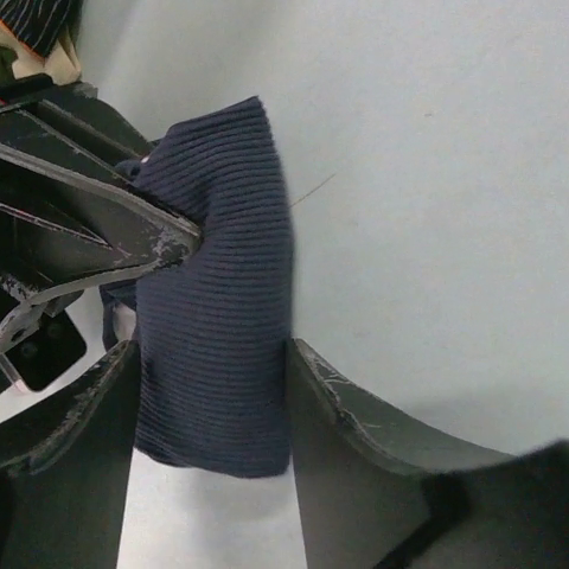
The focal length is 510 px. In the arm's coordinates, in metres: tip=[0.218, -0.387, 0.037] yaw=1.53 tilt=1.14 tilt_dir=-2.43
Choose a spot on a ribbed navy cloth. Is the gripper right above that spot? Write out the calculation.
Ribbed navy cloth: at (215, 301)
Where the gripper would land: (216, 349)
Error right in the picture ≈ -0.002 m
Error up in the picture ≈ 0.014 m
Picture right, in the arm's axes = (cos(yaw), sin(yaw)) = (cos(1.53), sin(1.53)) = (0.041, 0.999)
Picture up, in the arm's axes = (-sin(yaw), cos(yaw)) = (-0.999, 0.041)
Move = error right * picture right + error up * picture up = -0.002 * (0.041, 0.999) + 0.014 * (-0.999, 0.041) = (-0.014, -0.001) m
Target = tip + move = (0.218, -0.387) + (-0.014, -0.001) = (0.204, -0.388) m
Distance to move = sqrt((-0.014)^2 + (-0.001)^2) = 0.014 m
Lined up (within 0.02 m)? 0.014 < 0.02, so yes
